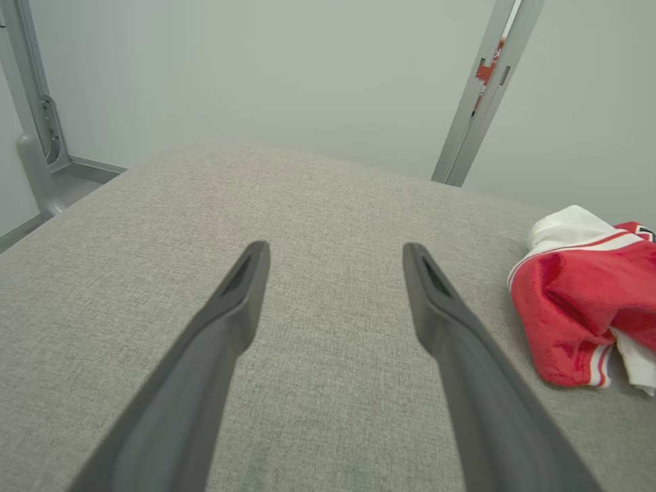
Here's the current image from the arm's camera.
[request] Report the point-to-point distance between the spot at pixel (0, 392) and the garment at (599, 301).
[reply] 33.9 centimeters
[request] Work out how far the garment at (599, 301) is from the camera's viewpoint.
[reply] 20.1 centimeters
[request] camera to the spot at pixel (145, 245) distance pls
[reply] 25.7 centimeters
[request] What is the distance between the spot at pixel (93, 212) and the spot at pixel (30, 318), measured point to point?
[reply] 12.5 centimeters
